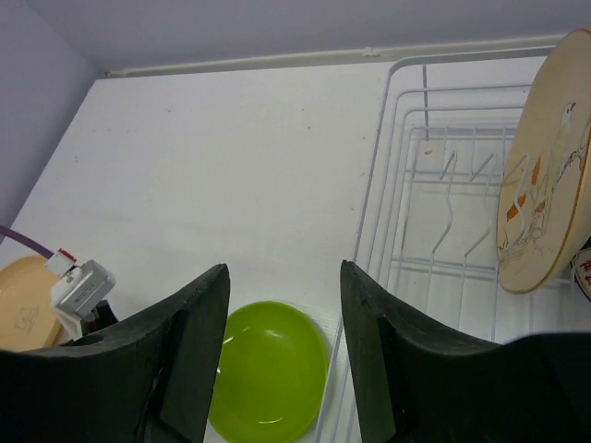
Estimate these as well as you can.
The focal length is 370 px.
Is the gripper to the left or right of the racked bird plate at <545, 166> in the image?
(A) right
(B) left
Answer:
(B)
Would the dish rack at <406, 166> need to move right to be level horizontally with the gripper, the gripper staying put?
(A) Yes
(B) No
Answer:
(B)
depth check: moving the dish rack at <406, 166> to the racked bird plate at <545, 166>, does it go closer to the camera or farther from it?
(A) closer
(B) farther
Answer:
(A)
